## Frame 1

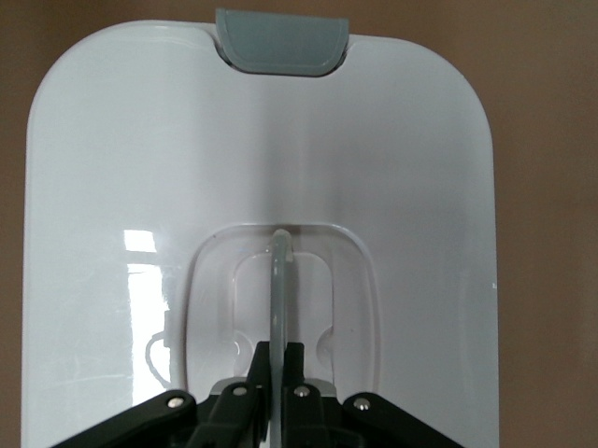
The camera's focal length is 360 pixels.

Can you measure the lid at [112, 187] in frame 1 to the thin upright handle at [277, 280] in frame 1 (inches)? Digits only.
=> 3.3
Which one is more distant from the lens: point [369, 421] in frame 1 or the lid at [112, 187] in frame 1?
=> lid at [112, 187] in frame 1
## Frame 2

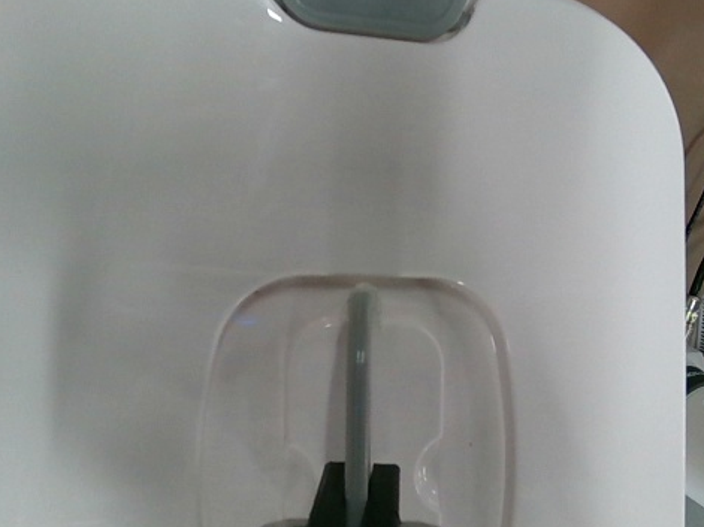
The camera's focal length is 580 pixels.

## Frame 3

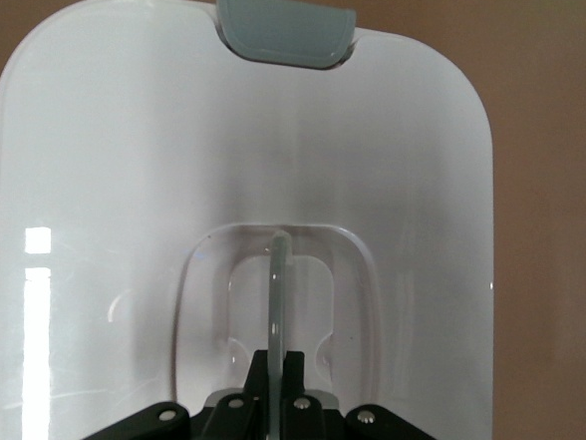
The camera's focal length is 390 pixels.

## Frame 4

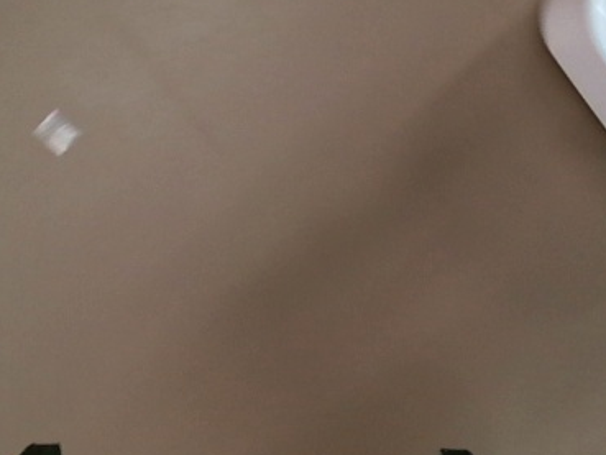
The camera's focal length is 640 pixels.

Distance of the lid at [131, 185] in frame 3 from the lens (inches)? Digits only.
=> 7.4
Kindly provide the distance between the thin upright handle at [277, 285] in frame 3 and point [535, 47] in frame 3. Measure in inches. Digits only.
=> 14.5
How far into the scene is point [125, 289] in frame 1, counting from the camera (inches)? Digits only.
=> 6.3
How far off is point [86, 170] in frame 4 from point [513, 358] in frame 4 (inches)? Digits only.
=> 16.0
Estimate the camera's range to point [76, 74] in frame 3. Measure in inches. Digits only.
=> 7.2
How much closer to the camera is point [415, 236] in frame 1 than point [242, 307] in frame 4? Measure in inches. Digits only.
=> 14.3
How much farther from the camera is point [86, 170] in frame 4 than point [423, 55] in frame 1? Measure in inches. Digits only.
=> 12.9
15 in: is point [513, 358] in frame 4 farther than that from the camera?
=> Yes
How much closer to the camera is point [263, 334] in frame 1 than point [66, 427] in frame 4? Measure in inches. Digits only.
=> 14.8
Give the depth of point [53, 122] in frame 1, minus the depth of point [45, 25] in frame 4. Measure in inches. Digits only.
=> -13.0
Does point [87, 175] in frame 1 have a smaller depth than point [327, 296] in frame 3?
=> Yes
